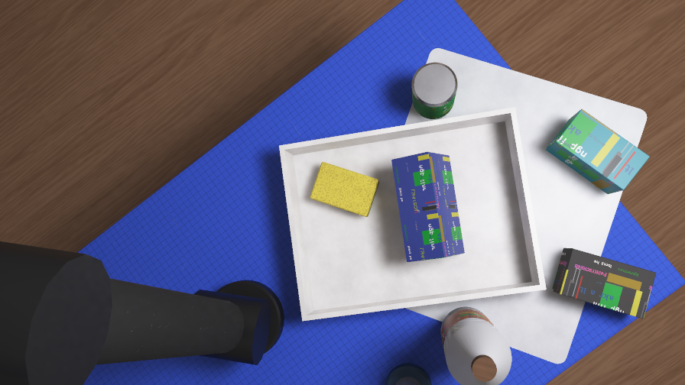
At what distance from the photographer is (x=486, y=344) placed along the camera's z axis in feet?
2.65

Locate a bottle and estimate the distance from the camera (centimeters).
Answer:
(474, 348), 80.0 centimeters

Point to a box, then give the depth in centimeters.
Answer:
(604,282), 98.5 centimeters

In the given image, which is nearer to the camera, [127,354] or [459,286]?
[127,354]

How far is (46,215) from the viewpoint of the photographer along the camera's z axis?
6.141 ft

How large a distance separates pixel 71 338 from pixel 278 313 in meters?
0.66

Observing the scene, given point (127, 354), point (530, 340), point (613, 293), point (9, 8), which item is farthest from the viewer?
point (9, 8)

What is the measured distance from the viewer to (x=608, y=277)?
0.98 m

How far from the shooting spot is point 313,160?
44.28 inches

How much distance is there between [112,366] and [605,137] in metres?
0.95

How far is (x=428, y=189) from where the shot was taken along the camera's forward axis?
986mm

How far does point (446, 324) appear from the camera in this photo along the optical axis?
1.00 metres

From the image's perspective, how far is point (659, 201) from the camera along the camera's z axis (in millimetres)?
1652

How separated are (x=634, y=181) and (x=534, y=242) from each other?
830mm

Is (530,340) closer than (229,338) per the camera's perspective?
No

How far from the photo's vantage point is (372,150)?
1.11 m

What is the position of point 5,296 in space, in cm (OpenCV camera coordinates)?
(-21.8, 6.7, 39.9)

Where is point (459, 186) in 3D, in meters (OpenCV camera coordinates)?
(0.207, -0.010, 1.088)

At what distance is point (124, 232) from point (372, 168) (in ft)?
1.58
